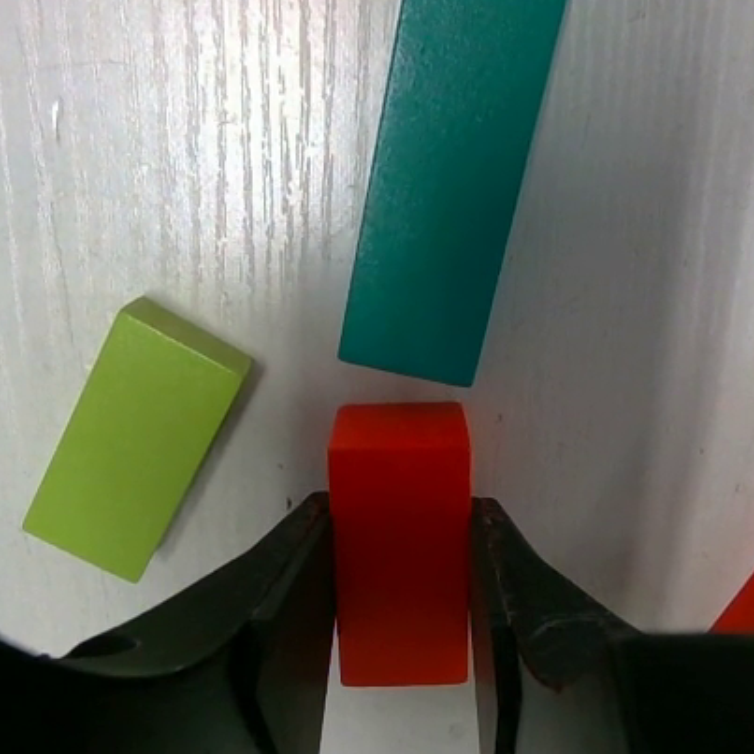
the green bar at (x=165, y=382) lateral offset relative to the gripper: 1.7 in left
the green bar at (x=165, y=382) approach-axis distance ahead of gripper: 0.3 in
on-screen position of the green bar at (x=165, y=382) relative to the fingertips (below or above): above
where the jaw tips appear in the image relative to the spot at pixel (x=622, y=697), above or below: above
